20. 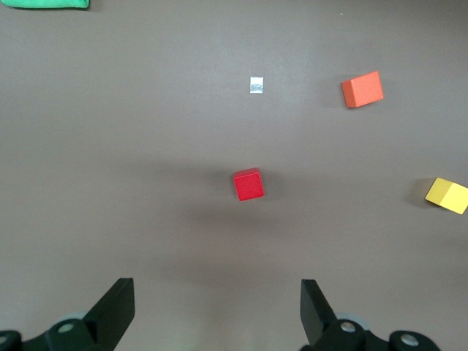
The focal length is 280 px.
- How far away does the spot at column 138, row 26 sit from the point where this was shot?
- 51.7 centimeters
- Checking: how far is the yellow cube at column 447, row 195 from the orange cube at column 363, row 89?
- 26.3 centimeters
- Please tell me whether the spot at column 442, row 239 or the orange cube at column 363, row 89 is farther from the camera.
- the spot at column 442, row 239
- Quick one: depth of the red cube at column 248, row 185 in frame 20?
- 53.6 centimeters
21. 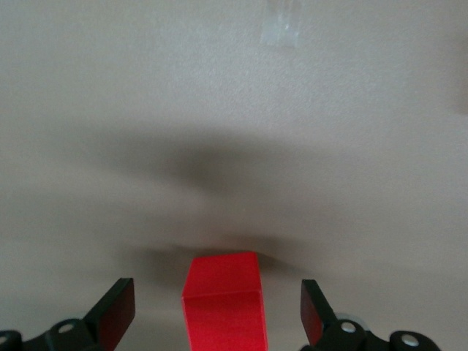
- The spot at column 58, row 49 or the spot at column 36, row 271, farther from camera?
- the spot at column 36, row 271
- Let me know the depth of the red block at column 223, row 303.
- 16.9 centimeters
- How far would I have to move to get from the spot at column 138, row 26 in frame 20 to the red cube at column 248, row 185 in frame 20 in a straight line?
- 35.7 centimeters
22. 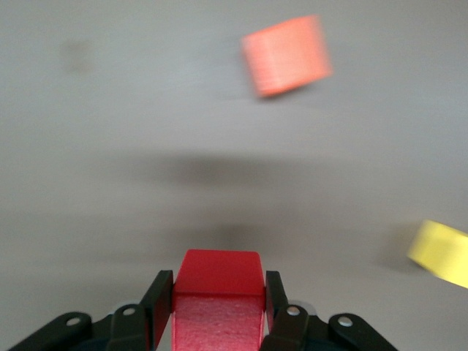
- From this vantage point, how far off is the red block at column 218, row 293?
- 14.6 centimeters
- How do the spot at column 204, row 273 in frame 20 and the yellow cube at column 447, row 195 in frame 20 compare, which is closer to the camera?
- the yellow cube at column 447, row 195 in frame 20
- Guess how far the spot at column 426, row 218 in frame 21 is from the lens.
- 21.2 centimeters
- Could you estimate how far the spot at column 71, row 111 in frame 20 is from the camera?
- 55.5 centimeters
